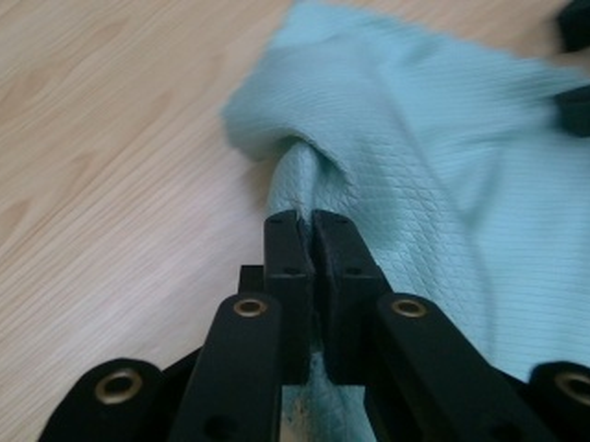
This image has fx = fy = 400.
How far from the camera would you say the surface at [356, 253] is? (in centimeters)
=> approx. 8.9 cm
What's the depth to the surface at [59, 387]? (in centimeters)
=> approx. 15.0 cm
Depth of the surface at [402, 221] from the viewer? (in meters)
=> approx. 0.134 m
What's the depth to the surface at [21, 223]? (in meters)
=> approx. 0.173 m
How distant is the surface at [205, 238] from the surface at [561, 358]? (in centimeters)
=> approx. 13.5 cm
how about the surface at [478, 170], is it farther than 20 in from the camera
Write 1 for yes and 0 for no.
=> 0
